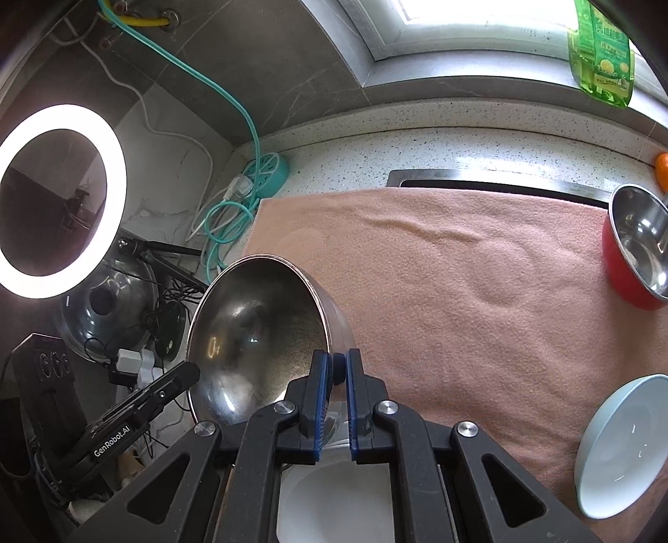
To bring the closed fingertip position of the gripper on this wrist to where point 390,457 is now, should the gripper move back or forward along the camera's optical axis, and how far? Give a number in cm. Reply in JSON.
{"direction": "back", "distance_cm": 6.4}

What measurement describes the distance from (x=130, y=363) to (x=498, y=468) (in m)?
0.585

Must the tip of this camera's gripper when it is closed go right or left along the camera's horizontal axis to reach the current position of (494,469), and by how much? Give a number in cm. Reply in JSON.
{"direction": "right", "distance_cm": 4.3}

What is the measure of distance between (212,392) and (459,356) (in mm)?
202

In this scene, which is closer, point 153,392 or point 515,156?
point 153,392

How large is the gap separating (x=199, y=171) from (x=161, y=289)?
0.291 m

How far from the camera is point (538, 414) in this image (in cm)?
13.6

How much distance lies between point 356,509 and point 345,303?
203 mm

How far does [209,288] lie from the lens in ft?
0.621

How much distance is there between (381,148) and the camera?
1.152 feet

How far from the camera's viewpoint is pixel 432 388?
0.189 metres

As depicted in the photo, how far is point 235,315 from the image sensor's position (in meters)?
0.197

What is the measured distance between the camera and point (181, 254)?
430 mm

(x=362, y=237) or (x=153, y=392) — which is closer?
(x=153, y=392)

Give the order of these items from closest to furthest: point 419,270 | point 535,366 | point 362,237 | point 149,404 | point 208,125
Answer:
1. point 149,404
2. point 535,366
3. point 419,270
4. point 362,237
5. point 208,125

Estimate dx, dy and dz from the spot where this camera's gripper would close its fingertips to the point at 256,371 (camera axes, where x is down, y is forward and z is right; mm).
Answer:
(26, 57, -61)

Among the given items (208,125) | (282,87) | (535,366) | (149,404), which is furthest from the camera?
(208,125)

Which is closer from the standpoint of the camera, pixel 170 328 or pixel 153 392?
pixel 153 392

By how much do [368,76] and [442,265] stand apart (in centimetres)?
33.4

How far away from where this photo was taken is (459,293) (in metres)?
0.203

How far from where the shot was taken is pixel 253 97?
0.355 m

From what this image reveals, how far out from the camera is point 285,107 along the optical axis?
0.373m

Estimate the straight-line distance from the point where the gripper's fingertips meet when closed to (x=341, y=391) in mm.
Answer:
16

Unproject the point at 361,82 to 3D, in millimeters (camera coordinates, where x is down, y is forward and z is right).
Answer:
(-313, 294, 40)

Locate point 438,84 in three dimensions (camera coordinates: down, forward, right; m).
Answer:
(-0.282, 0.248, 0.141)

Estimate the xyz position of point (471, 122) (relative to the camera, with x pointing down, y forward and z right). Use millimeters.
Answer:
(-243, 276, 197)

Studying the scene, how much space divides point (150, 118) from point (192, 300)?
0.393 meters
